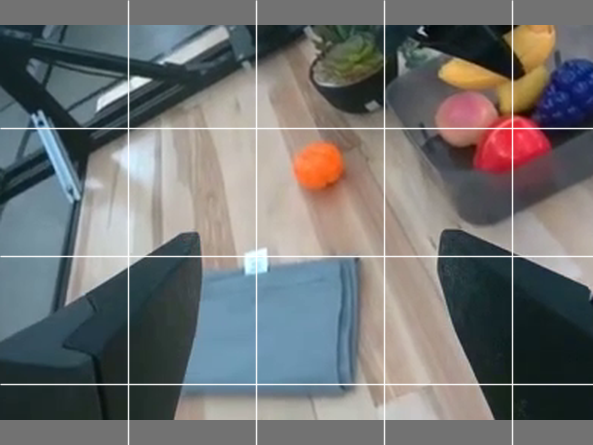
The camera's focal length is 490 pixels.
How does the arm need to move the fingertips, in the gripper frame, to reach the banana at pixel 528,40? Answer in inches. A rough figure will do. right: 7 inches, then up: 1 inch, then forward: 11 inches
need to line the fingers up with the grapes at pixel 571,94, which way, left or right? right
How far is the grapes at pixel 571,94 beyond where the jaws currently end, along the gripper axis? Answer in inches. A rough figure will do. 12 inches
